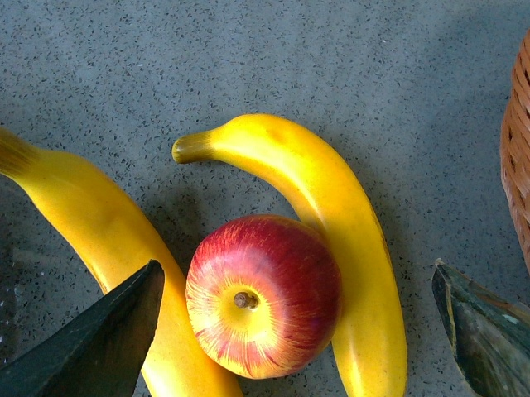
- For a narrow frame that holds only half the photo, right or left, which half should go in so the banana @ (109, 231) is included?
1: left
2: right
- 1
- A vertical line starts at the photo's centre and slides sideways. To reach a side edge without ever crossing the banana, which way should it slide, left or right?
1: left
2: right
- 2
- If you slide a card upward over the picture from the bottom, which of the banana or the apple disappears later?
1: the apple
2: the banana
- 2
